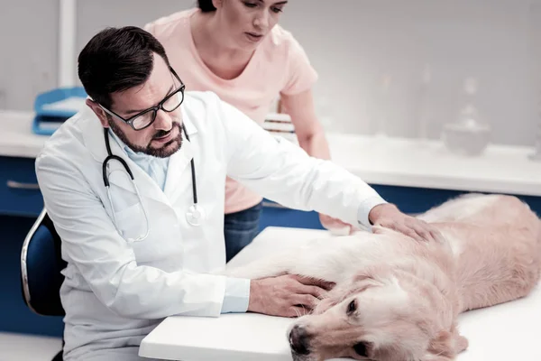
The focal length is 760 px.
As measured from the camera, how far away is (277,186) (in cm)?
206

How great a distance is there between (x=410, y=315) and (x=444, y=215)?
0.90 metres

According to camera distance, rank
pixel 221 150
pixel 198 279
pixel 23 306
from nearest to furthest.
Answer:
1. pixel 198 279
2. pixel 221 150
3. pixel 23 306

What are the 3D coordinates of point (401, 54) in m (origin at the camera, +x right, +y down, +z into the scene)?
(0.59, -0.56, 3.40)

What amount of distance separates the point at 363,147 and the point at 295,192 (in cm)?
133

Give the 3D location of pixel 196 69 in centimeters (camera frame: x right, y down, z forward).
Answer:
(-23, -34, 237)

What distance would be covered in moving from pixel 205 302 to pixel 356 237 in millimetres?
377

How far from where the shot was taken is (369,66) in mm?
3436

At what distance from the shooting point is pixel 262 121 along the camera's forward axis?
2.59 m

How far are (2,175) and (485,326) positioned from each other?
2072 mm

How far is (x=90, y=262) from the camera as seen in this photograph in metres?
1.68

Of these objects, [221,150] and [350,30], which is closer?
[221,150]

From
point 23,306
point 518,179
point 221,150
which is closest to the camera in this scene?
point 221,150

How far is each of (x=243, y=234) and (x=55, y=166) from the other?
34.5 inches

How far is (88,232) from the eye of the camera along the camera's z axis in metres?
1.70

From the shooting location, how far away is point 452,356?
141cm

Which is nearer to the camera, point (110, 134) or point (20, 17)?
point (110, 134)

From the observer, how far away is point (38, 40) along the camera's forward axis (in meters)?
3.58

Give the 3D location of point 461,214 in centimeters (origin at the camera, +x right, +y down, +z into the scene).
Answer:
(55, 10, 221)

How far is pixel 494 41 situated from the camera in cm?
335

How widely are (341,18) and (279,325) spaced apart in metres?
2.14

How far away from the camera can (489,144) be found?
11.2 feet

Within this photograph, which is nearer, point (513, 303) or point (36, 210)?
point (513, 303)
